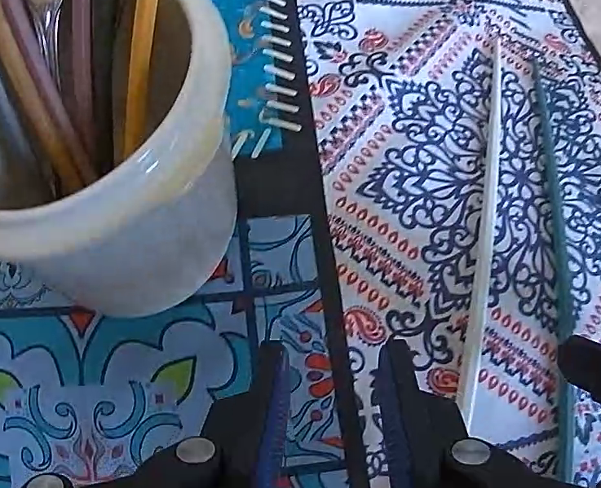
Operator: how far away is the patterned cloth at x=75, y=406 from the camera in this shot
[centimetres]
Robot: 16.6 centimetres
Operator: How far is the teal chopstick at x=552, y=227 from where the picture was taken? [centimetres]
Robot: 19.8 centimetres
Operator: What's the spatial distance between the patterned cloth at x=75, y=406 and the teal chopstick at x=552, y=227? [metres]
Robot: 0.207 metres
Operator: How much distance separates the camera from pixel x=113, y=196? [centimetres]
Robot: 9.6 centimetres
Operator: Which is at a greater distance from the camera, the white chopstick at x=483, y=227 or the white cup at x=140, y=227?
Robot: the white chopstick
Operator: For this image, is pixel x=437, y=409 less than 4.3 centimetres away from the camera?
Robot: no
